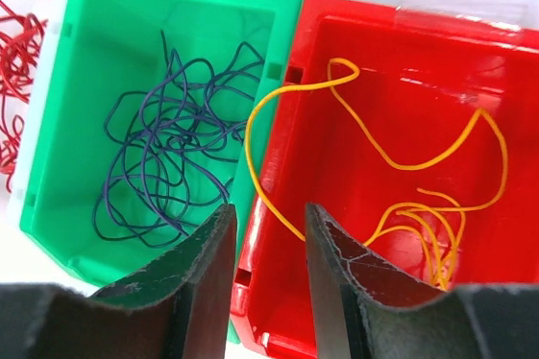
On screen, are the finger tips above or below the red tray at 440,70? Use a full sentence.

The finger tips appear below the red tray at 440,70 in the frame.

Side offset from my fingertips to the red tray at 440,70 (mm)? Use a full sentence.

The left-right offset of the red tray at 440,70 with respect to the end effector is 87mm right.

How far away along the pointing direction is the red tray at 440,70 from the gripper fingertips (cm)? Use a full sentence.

For the fingertips to be even with the red tray at 440,70, the arm must advance 8.9cm.

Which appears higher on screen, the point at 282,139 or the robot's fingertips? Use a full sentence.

The point at 282,139 is higher in the image.

